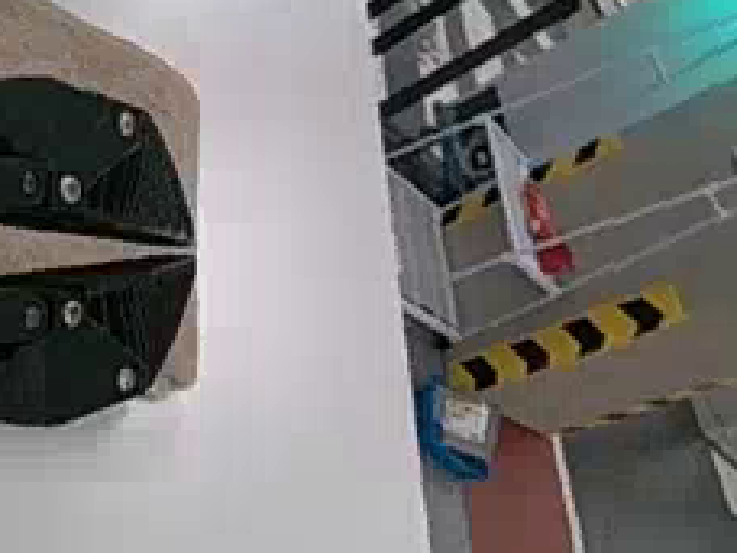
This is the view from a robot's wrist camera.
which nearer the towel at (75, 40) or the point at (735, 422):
The towel at (75, 40).
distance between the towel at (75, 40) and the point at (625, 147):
2.21m.
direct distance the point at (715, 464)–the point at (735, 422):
0.42m.
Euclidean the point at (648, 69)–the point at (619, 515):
2.19m.
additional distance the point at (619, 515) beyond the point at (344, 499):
2.93m.
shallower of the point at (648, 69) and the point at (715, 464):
The point at (648, 69).
